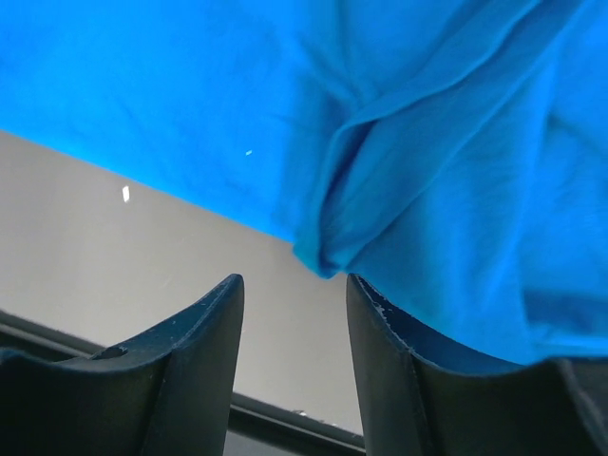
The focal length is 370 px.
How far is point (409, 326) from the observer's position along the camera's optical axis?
93 mm

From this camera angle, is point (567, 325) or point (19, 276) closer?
point (567, 325)

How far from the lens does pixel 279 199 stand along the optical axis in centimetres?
16.7

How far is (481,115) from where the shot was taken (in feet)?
0.397

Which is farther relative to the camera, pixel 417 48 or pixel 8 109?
pixel 8 109

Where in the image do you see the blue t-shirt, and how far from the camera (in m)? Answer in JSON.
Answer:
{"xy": [191, 85], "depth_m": 0.150}

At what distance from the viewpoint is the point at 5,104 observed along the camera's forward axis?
16.7cm

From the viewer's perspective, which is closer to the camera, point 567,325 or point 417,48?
point 417,48

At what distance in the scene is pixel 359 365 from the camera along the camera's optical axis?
0.390ft

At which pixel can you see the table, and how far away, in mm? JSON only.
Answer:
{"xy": [115, 247], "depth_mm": 203}

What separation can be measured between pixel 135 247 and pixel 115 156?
0.053m

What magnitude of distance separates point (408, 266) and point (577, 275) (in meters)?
0.078

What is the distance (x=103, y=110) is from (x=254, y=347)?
14.8 cm

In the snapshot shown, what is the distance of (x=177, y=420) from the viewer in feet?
0.222

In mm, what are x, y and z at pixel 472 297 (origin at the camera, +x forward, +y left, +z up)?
(148, -67, -27)

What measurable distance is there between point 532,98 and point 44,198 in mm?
228

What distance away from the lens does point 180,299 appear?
8.40 inches

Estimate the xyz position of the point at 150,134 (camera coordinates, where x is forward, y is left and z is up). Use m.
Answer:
(0.163, 0.067, 0.043)

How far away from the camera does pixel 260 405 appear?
0.248 metres
